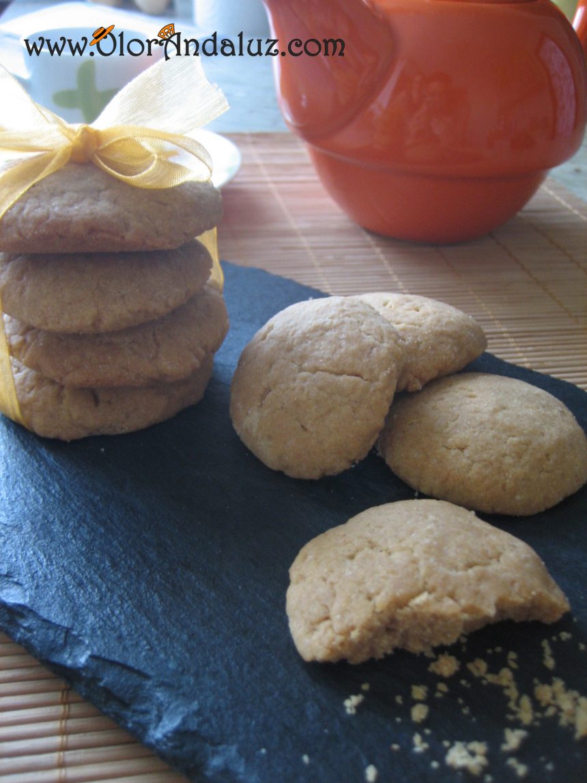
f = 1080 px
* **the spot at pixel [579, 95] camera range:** 418 millimetres.
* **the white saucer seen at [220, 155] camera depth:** 476 millimetres.
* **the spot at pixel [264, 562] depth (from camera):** 313 millimetres.
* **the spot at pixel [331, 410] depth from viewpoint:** 326 millimetres.
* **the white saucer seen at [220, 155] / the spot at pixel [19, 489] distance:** 203 millimetres.
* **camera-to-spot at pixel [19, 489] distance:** 332 millimetres.
